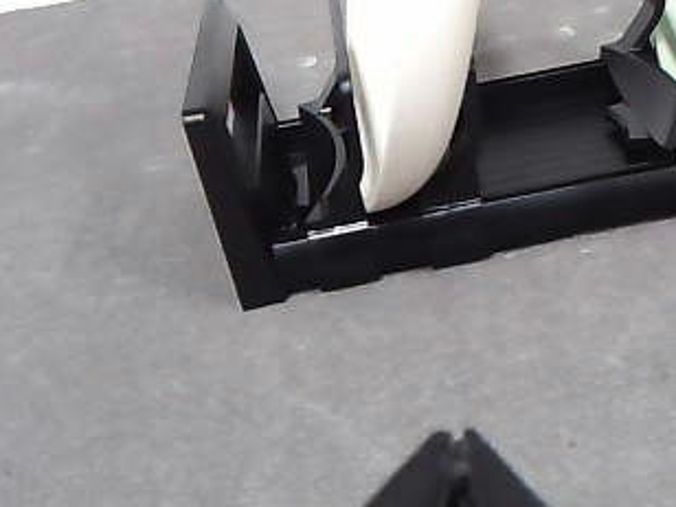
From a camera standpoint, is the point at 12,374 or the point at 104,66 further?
the point at 104,66

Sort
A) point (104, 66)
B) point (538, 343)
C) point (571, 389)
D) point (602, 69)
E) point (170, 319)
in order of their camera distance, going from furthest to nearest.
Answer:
1. point (104, 66)
2. point (602, 69)
3. point (170, 319)
4. point (538, 343)
5. point (571, 389)

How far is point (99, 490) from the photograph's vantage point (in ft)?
1.011

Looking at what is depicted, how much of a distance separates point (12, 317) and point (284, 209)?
11.1 centimetres

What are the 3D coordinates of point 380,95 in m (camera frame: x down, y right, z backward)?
(-0.050, 0.014, -0.315)

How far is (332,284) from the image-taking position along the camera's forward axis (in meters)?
0.371

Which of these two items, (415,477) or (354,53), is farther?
(354,53)

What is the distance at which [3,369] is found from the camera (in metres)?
0.372

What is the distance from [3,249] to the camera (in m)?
0.449

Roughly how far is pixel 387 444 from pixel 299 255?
94mm

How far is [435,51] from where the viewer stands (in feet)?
0.968

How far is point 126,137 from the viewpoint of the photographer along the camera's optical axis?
52.6cm

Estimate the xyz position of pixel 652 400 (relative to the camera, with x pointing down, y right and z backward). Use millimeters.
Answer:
(44, 93, -287)

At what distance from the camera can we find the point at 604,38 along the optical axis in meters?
0.518

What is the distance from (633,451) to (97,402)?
177 millimetres

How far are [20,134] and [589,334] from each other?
1.157ft

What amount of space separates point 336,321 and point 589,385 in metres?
0.096

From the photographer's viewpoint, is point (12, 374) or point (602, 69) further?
point (602, 69)

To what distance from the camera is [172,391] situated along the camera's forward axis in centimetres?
34.0

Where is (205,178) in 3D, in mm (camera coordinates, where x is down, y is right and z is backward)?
(-25, -44, -341)

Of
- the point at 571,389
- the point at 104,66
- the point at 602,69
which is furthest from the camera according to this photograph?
the point at 104,66

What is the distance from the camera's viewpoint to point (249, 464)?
303 mm

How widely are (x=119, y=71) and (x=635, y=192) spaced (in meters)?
0.353
